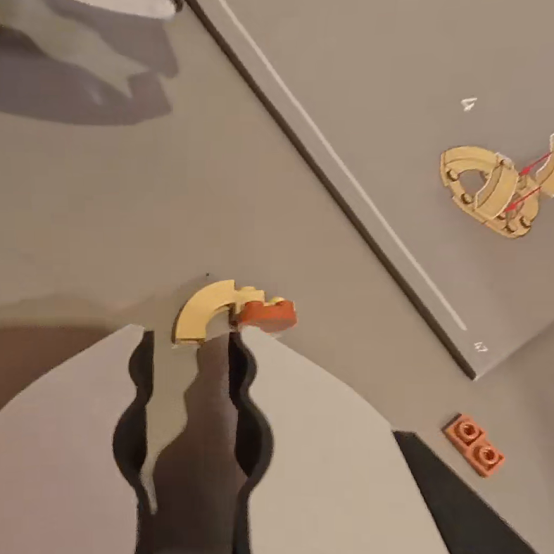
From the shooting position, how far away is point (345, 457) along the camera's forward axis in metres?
0.088

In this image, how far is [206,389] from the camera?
0.150 m

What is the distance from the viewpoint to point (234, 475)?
0.145 m

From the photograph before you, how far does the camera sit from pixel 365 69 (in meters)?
0.189

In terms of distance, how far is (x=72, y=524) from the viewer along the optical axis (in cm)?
6.9

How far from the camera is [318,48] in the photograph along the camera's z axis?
0.615 feet

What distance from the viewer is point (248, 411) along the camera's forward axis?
0.098 meters

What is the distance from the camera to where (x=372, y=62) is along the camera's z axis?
19.0 cm

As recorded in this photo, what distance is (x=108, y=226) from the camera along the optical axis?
0.159m
